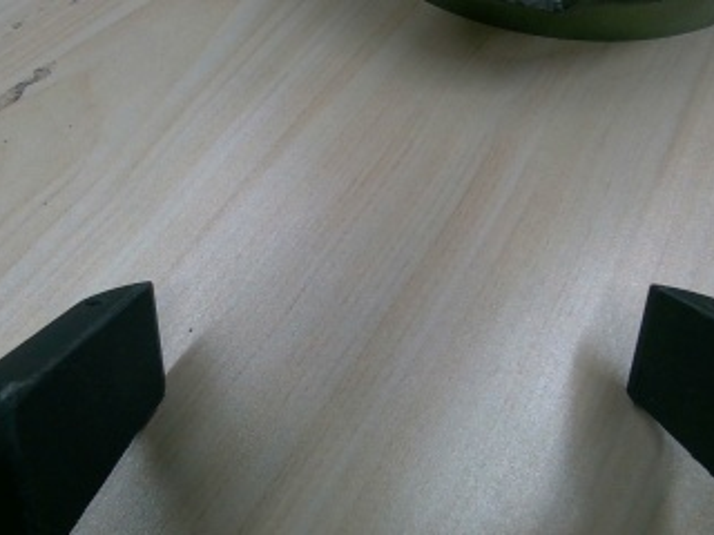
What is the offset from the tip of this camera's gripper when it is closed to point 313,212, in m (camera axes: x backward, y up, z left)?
(-0.002, 0.021, 0.019)

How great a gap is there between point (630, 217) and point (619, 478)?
60 millimetres

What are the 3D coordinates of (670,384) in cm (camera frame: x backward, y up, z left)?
(-7.8, -1.9, -5.1)

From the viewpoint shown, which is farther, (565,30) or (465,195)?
(565,30)

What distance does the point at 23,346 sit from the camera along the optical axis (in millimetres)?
62

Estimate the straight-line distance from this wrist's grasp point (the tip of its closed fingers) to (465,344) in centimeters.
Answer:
2.1

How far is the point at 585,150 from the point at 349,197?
63mm

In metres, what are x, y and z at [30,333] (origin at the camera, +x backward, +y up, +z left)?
(-0.100, -0.014, 0.069)

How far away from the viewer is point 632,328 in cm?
10.3

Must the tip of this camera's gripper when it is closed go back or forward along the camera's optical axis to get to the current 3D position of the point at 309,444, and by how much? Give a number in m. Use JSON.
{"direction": "back", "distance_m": 0.021}

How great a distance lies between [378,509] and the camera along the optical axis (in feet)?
0.286

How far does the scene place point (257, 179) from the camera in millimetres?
120

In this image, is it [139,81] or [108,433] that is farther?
[139,81]

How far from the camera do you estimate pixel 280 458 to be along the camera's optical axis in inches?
3.58

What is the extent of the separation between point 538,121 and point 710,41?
65mm

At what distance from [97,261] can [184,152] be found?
35mm

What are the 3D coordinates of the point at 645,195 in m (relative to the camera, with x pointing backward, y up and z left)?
(-0.119, 0.018, -0.071)

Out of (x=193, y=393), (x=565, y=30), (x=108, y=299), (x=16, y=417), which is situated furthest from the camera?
(x=565, y=30)

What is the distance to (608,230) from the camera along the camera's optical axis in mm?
114

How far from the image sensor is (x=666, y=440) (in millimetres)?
93

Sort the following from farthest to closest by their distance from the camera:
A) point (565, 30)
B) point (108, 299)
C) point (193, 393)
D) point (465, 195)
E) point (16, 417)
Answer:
point (565, 30) > point (465, 195) > point (193, 393) > point (108, 299) > point (16, 417)

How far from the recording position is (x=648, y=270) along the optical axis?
0.359 feet

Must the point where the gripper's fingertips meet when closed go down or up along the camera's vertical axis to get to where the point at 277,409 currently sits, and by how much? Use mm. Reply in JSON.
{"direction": "down", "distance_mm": 20}

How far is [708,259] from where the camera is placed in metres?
0.111

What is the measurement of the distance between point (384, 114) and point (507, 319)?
0.207ft

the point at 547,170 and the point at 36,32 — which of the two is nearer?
the point at 547,170
